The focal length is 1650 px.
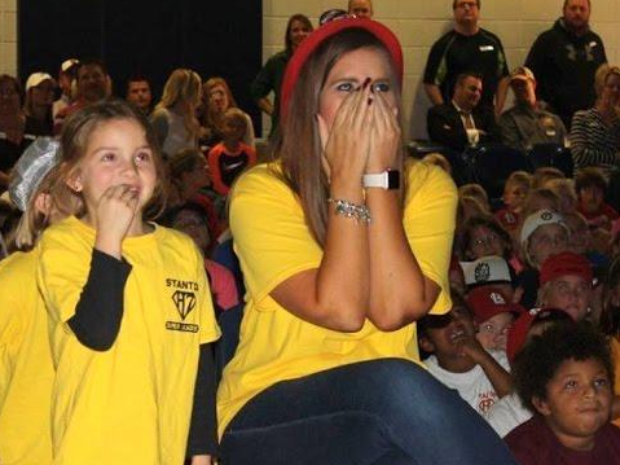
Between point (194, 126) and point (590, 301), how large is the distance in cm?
498

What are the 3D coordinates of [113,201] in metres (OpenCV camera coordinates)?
(-0.35, -0.06, 2.97)

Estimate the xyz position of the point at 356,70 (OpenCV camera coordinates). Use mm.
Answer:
(90, -314, 3199)

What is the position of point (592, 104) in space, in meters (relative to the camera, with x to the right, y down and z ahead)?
(2.14, -0.97, 12.50)

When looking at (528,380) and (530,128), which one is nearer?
(528,380)

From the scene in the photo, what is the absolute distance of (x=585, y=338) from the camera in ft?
14.4

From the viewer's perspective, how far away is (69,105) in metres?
11.0

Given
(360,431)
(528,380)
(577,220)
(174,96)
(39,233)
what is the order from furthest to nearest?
(174,96), (577,220), (528,380), (39,233), (360,431)

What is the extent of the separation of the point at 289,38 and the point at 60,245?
8.75m

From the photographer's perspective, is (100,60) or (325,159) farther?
(100,60)

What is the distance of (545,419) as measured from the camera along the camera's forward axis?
4321 mm

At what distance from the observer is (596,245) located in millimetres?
7885

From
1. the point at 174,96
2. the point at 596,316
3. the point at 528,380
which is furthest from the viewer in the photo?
the point at 174,96

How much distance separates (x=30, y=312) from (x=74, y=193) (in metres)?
0.31

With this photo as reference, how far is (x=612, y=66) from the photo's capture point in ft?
41.4

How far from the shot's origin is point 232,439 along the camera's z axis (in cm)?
309

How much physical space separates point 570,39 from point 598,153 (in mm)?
2021

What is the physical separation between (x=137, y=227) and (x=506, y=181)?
6957mm

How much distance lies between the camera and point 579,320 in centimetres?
545

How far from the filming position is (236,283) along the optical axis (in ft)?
21.0

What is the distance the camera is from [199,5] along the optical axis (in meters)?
12.6

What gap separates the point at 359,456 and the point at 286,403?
0.62 ft

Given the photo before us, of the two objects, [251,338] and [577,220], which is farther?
[577,220]
